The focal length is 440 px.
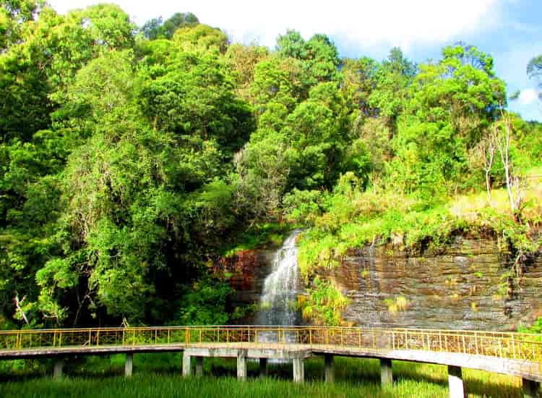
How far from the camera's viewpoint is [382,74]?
4975 centimetres

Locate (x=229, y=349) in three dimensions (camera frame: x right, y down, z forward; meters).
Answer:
(-1.38, 5.01, 14.59)

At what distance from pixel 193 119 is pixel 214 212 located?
8.50 m

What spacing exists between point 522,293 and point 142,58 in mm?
31090

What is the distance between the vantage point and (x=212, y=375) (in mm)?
15414

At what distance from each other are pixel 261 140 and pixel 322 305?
43.6 feet

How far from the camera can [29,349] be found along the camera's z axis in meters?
14.6

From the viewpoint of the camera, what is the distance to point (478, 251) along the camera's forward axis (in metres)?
17.9

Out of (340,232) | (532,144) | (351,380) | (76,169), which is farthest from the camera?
(532,144)

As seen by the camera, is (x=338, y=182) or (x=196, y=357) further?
(x=338, y=182)

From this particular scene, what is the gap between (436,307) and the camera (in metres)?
17.6

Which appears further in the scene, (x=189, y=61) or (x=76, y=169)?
(x=189, y=61)

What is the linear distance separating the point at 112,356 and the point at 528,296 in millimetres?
16936

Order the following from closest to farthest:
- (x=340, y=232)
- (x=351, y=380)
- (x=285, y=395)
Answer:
(x=285, y=395) → (x=351, y=380) → (x=340, y=232)

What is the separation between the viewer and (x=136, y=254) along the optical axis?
18.2m

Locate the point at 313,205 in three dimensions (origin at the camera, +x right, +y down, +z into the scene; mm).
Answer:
(2614, 373, 26672)

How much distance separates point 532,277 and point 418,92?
1442 cm

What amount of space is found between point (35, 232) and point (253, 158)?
13716 millimetres

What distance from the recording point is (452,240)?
18531 mm

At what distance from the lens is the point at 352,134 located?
1454 inches

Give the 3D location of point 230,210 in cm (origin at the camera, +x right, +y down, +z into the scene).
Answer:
(-238, 71, 2606)

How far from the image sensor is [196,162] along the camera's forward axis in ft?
84.3

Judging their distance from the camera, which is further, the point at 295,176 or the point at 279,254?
the point at 295,176
